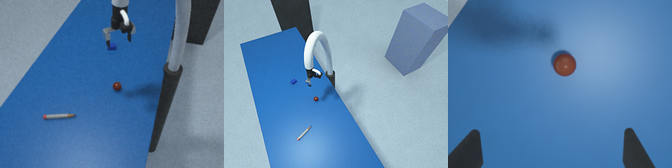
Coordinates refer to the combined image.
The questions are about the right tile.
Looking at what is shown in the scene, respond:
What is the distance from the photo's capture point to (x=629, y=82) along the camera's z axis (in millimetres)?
375

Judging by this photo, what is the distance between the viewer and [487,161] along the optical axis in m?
0.42

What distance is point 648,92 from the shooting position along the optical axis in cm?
38.0

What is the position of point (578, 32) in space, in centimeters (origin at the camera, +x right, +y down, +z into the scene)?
(3.2, -9.0, 35.2)

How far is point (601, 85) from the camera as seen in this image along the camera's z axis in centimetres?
37.8

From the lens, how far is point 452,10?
1.22 meters

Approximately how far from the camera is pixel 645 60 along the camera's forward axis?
363mm

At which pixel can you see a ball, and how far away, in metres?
(565, 64), 0.328 metres

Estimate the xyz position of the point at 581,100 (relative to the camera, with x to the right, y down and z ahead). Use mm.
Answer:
(42, 30, 386)

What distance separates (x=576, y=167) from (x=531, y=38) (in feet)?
0.89

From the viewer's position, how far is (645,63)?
1.195ft

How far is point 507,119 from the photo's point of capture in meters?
0.40
